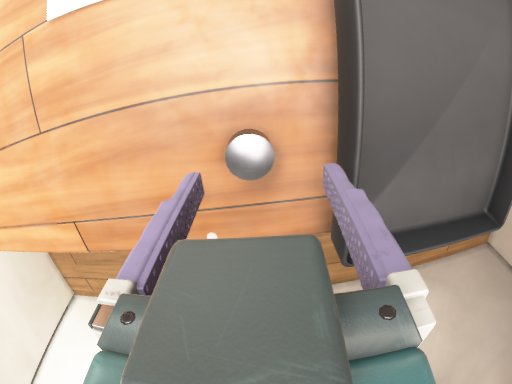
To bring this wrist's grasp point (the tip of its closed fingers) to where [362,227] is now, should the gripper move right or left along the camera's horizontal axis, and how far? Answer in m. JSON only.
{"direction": "right", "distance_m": 0.040}

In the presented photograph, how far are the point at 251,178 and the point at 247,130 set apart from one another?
0.131ft

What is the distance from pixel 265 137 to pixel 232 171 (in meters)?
0.04

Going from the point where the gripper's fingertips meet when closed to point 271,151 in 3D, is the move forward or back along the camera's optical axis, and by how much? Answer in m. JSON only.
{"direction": "forward", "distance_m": 0.032}

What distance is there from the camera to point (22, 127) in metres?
0.19

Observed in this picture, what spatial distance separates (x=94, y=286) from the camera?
1353mm

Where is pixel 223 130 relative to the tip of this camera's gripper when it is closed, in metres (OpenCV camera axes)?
(-0.032, -0.043, 0.041)

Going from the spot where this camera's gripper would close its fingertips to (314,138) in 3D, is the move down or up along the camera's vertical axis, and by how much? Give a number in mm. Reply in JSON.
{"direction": "up", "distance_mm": 38}

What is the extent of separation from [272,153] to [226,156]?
0.121 feet

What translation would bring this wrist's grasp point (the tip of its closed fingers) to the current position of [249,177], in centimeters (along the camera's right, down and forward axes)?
(-1.0, -0.3, 4.1)

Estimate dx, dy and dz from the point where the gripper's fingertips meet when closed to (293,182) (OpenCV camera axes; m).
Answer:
(0.031, 0.000, 0.066)

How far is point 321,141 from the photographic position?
217 mm

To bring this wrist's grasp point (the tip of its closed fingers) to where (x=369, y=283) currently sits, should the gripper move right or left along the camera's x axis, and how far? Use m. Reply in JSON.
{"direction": "right", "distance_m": 0.037}

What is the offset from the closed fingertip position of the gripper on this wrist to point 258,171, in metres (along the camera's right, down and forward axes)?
(-0.002, -0.008, 0.037)

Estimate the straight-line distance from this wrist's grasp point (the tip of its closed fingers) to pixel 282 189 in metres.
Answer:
0.07

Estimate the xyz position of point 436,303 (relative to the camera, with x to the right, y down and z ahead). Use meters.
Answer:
(1.031, 0.637, 1.100)

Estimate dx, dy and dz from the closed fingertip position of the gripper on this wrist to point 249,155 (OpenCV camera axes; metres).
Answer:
(-0.009, -0.020, 0.029)

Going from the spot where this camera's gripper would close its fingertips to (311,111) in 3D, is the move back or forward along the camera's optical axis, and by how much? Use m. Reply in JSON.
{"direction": "forward", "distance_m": 0.036}

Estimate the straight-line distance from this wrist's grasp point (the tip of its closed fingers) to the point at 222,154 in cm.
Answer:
6.5

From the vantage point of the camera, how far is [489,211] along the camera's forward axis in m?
0.25
